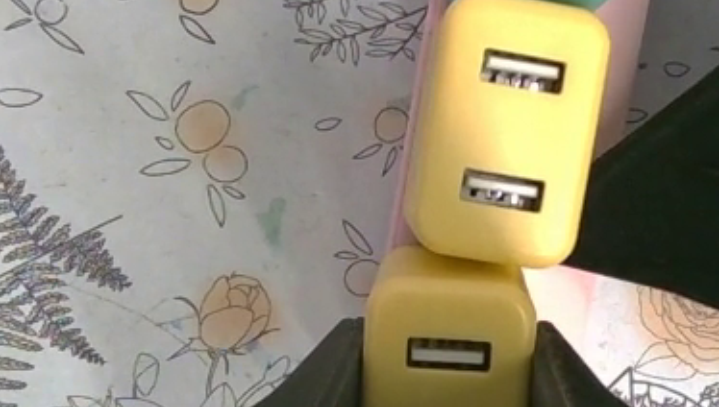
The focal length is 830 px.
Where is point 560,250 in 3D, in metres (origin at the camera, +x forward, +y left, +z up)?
(0.124, -0.031, -0.007)

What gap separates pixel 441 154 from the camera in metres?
0.124

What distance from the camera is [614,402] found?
0.324 ft

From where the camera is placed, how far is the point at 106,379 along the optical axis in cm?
20.1

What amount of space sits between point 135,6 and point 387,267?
99 mm

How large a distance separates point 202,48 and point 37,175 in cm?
4.7

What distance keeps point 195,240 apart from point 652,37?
11.8 centimetres

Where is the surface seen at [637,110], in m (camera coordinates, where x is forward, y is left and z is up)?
(0.192, -0.067, 0.022)

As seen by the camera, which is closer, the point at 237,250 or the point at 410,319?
the point at 410,319

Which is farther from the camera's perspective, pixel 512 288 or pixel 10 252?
pixel 10 252

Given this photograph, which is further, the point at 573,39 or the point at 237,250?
the point at 237,250

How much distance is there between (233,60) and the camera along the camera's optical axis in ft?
0.639

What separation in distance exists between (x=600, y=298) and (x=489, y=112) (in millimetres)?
91

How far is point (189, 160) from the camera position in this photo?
0.645 ft

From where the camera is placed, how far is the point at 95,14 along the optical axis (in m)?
0.195

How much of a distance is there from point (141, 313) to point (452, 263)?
0.097m

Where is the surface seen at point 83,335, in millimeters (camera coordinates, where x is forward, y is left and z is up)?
(200, 63, -31)

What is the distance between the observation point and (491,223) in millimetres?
124

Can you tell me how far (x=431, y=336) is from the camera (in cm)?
12.5

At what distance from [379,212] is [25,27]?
0.292 feet

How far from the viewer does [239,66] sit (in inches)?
7.67
